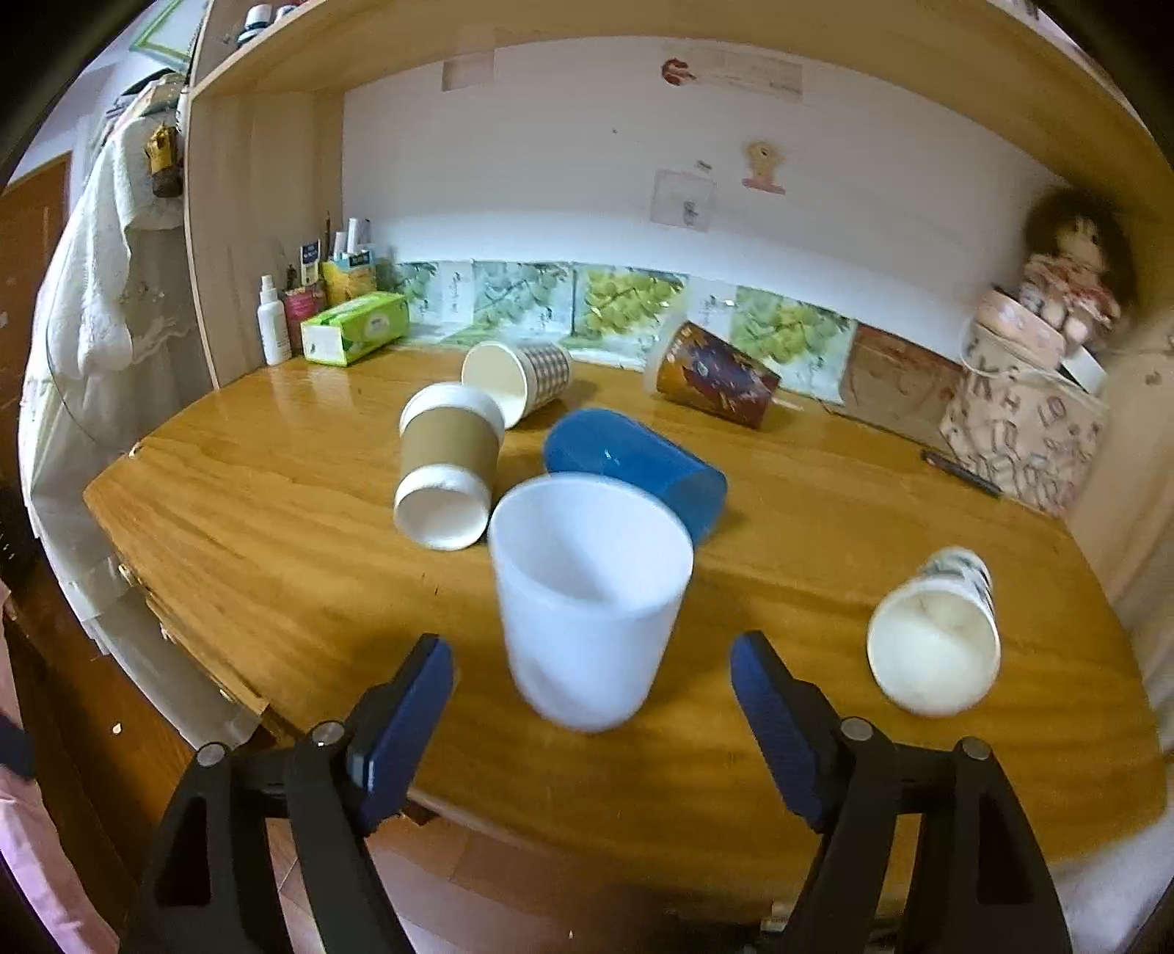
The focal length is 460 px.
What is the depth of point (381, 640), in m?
0.20
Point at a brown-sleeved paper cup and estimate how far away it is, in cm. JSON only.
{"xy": [450, 425], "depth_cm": 24.9}
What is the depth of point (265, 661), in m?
0.18
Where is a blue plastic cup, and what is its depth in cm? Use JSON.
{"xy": [593, 439], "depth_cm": 25.8}
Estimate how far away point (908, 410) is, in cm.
49.2
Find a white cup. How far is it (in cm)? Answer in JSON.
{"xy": [593, 561], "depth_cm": 16.3}
